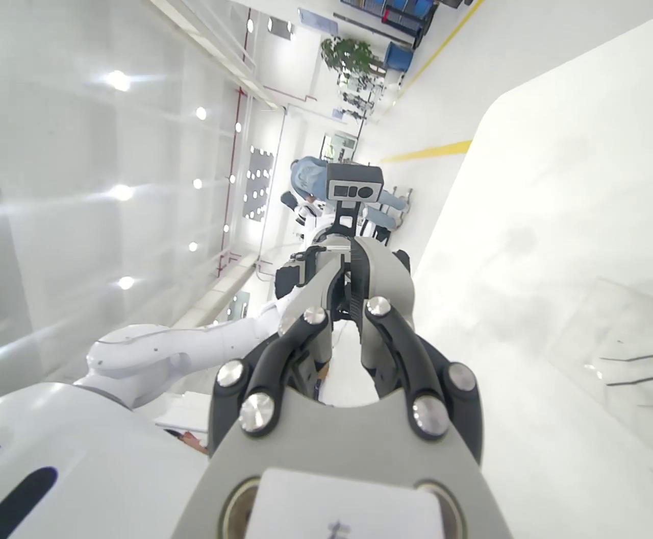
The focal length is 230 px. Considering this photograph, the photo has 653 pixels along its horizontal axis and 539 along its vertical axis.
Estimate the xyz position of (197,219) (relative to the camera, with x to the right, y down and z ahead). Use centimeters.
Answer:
(-376.2, -81.6, 574.9)

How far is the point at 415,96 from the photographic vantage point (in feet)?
11.780

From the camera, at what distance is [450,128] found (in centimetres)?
215.8

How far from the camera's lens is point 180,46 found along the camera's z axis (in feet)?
14.618

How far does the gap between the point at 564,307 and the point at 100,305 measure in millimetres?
5840

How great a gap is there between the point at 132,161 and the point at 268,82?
4.371 meters

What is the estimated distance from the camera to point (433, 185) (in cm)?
218.4

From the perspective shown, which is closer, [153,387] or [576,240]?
[576,240]

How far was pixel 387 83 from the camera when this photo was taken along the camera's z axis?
5.028 meters

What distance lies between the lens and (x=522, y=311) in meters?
0.301

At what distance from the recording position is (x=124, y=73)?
11.845 feet

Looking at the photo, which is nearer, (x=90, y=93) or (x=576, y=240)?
(x=576, y=240)

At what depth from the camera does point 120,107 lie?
3.650m

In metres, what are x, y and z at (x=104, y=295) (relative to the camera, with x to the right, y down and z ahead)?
(-4.184, 0.751, 3.942)

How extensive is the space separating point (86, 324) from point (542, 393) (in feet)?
19.031

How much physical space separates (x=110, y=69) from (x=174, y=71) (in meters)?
1.266

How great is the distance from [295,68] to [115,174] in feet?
16.943

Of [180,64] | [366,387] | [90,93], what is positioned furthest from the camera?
[180,64]

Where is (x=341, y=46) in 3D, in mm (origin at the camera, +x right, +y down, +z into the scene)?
(-96, -4066, 4496)

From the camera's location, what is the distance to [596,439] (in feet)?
0.659

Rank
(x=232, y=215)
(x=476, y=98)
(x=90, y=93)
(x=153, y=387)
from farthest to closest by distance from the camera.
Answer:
(x=232, y=215)
(x=90, y=93)
(x=476, y=98)
(x=153, y=387)

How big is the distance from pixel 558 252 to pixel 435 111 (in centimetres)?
296.6

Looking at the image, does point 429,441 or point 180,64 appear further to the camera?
point 180,64
